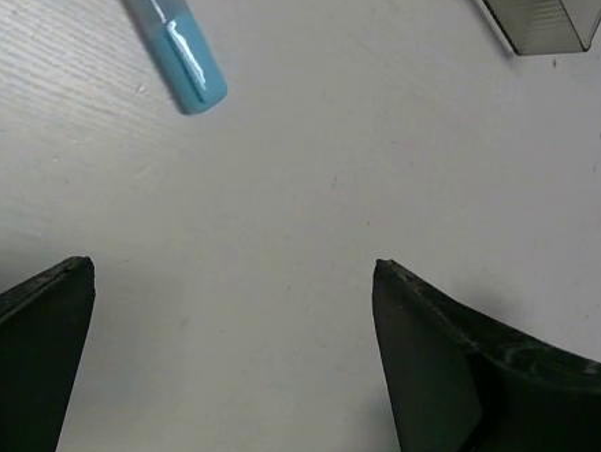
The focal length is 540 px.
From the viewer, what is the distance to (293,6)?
11.41 inches

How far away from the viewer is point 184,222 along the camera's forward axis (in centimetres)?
27.0

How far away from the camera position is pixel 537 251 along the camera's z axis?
0.49 meters

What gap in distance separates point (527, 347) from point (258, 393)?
25.1 cm

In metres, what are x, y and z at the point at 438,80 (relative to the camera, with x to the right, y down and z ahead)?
(0.094, -0.100, 0.374)

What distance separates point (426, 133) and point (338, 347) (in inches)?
6.13

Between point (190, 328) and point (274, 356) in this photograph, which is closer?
point (190, 328)

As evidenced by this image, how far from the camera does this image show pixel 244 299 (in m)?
0.30

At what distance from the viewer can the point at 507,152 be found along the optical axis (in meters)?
0.44

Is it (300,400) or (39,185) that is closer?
(39,185)

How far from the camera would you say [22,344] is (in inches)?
3.96

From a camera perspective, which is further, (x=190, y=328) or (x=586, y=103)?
(x=586, y=103)

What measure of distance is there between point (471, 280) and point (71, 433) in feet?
1.02

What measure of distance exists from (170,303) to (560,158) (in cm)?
38.0

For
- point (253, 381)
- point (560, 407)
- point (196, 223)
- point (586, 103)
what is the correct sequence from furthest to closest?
point (586, 103) > point (253, 381) > point (196, 223) > point (560, 407)

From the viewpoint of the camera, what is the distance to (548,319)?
52.6 cm

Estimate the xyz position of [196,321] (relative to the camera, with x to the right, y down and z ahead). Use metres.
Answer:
(-0.056, 0.051, 0.285)

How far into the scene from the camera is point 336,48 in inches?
12.33

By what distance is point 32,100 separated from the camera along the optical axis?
8.46 inches

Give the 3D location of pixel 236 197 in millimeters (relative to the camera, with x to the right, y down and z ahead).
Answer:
(-35, -15, 287)

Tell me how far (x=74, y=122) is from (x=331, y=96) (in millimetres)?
151

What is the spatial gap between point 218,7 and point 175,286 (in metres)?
0.14

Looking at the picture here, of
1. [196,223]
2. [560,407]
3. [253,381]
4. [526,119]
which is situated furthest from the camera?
[526,119]
